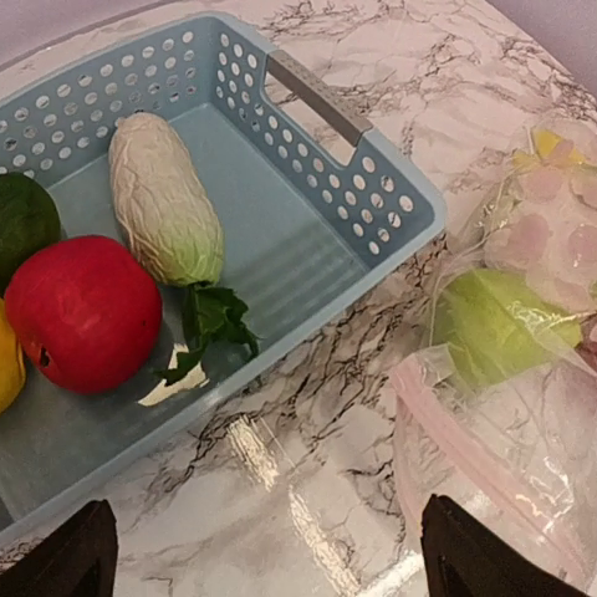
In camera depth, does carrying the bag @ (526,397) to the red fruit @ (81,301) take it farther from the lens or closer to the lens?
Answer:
closer
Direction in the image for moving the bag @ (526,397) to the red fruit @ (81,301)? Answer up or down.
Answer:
up
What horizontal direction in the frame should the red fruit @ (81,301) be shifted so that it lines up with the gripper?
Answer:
right
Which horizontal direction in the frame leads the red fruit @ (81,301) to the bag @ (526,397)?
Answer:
right
